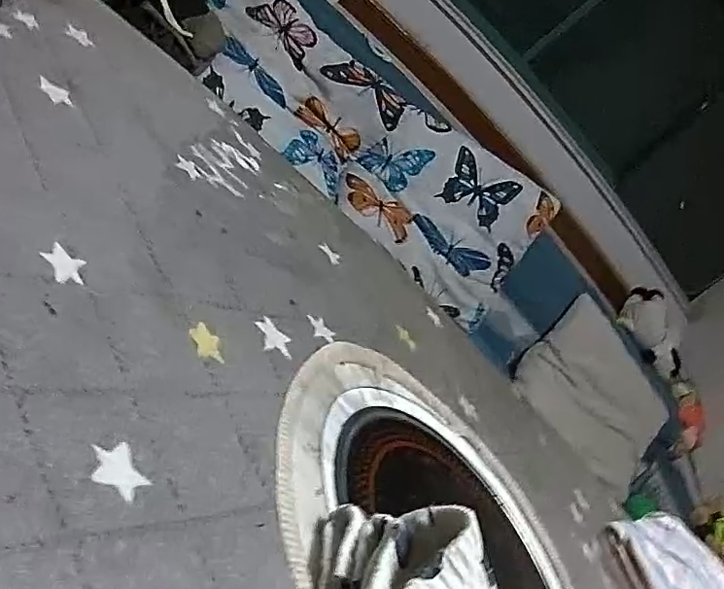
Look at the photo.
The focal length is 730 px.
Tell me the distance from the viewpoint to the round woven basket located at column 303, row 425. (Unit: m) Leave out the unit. 0.32
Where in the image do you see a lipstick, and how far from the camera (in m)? no lipstick visible
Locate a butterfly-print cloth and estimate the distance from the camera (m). column 382, row 143, 1.84 m
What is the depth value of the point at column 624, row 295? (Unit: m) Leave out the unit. 2.47
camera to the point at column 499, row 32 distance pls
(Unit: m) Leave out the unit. 2.52
